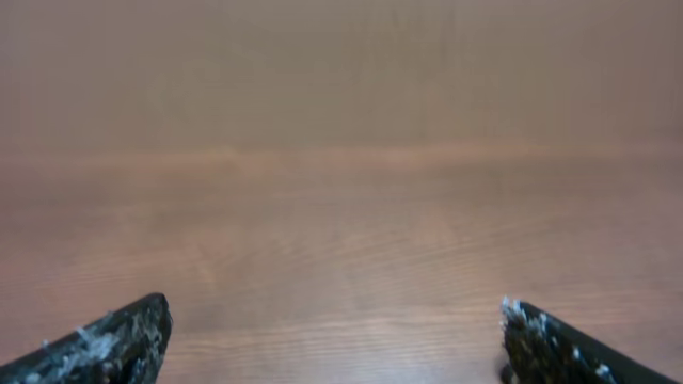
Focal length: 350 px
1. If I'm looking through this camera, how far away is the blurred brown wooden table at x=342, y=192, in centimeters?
55.5
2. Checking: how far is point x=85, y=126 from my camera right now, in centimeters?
57.6
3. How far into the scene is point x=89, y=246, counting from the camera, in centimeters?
43.4
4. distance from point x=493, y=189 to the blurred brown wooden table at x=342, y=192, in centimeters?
26.1
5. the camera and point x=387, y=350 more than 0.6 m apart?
no
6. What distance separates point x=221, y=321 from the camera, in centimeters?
36.9
